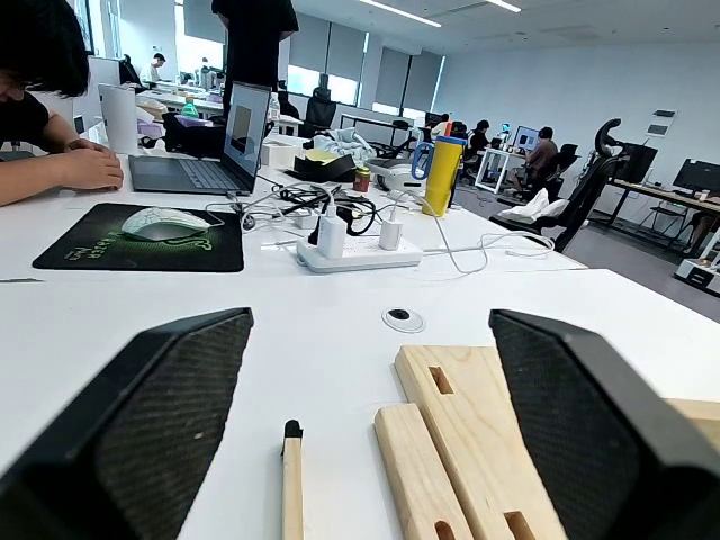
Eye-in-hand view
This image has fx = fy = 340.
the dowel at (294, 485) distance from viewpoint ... 208 mm
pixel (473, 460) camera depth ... 247 mm
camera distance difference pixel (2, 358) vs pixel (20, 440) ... 56 mm
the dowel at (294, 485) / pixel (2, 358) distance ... 279 mm
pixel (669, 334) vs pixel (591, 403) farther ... Pixel (669, 334)
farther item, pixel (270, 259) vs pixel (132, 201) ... Pixel (132, 201)
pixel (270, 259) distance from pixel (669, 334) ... 655 mm
